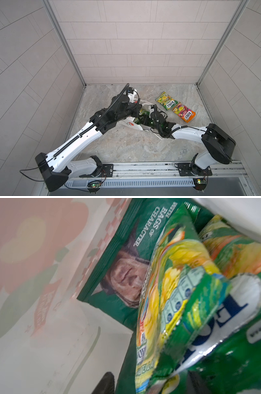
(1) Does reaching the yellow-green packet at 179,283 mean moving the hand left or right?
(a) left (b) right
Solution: b
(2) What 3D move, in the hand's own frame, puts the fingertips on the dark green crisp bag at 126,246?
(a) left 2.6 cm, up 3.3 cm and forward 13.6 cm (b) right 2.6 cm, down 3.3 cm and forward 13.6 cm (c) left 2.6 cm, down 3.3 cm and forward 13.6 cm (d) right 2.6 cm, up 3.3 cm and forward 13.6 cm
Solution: a
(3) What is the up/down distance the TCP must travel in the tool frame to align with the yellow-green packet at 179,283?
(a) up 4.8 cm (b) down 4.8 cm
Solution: a
